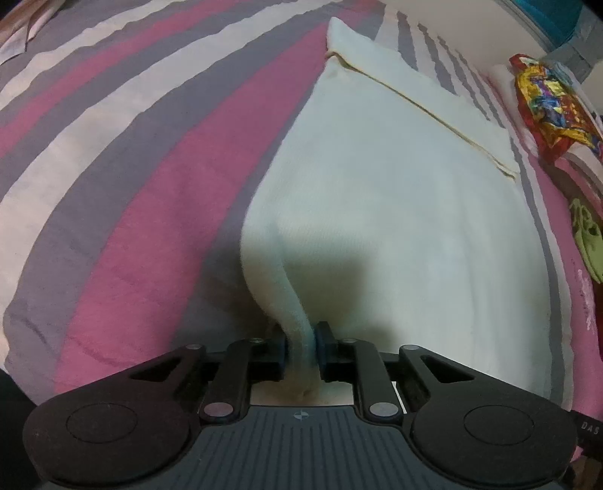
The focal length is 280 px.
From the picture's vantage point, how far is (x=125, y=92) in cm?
17.4

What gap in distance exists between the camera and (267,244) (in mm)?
155

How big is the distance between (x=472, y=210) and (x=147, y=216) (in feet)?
0.98

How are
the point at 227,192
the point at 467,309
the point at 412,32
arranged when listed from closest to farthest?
the point at 227,192 < the point at 467,309 < the point at 412,32

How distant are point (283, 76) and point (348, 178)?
0.482ft

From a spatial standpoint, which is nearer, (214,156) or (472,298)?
(214,156)

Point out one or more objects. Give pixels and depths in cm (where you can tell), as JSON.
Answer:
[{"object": "white knit garment", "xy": [396, 196], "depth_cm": 21.5}, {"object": "colourful foil packet", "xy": [550, 101]}]

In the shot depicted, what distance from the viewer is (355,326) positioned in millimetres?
155

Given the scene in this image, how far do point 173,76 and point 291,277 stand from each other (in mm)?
217

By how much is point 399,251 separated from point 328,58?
28.5 centimetres

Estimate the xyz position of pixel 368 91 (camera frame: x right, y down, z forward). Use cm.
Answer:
(7.9, -20.2, 28.5)

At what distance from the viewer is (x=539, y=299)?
0.851 ft

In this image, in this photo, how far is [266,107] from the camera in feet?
0.69

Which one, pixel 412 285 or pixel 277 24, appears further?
pixel 277 24

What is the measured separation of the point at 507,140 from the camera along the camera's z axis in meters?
0.41

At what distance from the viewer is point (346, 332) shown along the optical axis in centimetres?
15.2

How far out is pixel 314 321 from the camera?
0.484 feet

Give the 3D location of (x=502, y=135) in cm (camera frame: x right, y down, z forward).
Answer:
(39.4, -24.5, 40.7)
